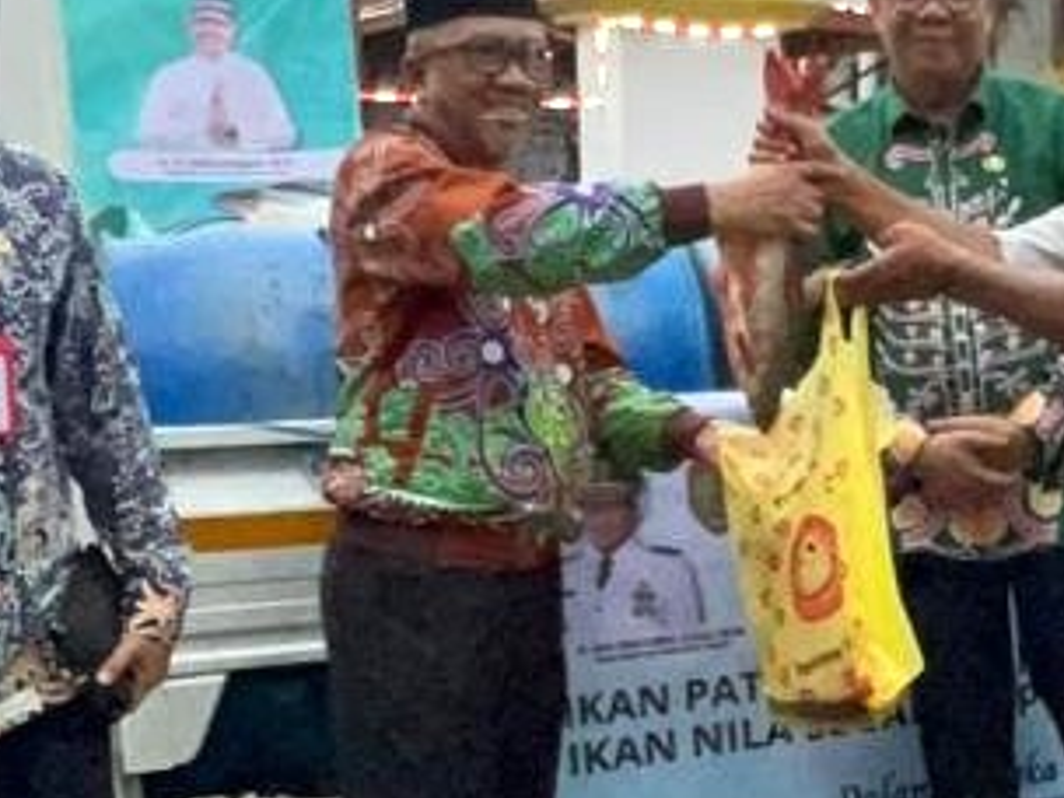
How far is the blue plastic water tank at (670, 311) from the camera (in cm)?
414.1
